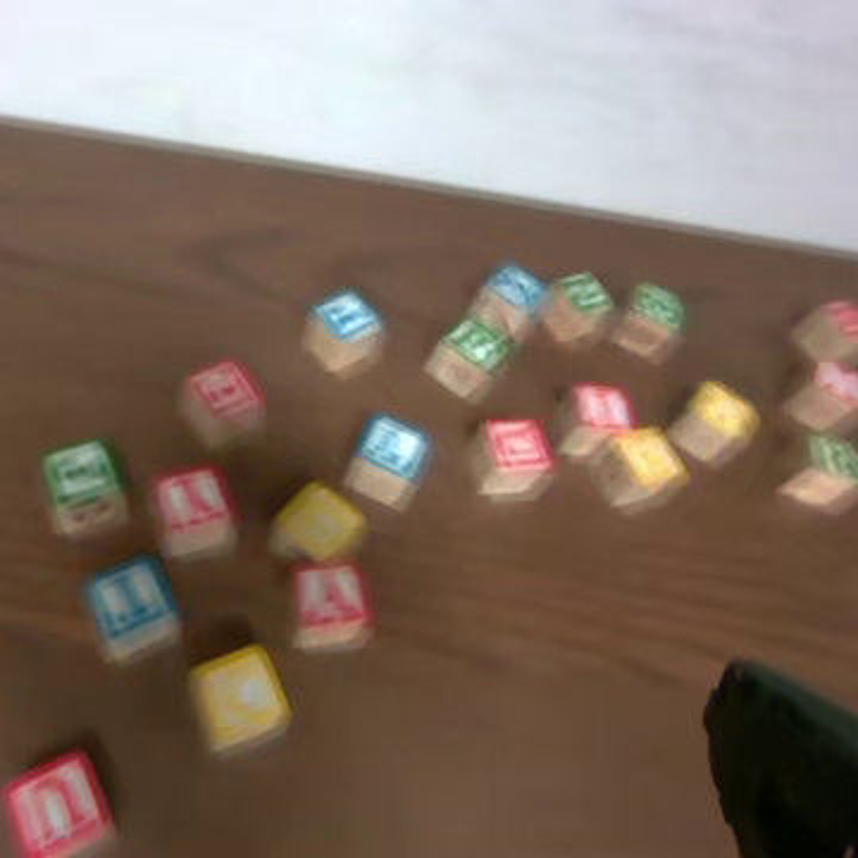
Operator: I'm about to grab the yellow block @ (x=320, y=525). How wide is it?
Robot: 4 centimetres
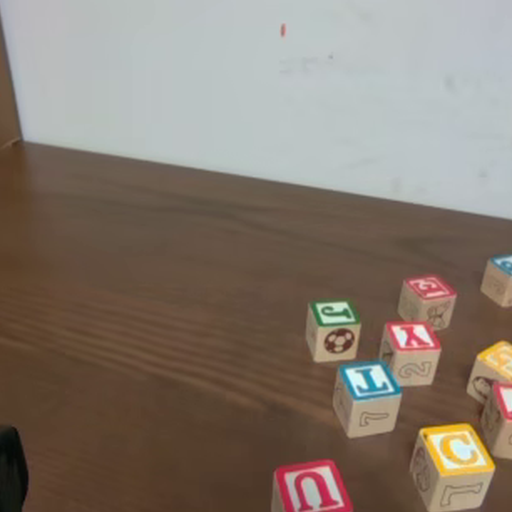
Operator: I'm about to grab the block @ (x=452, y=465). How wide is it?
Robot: 4 centimetres
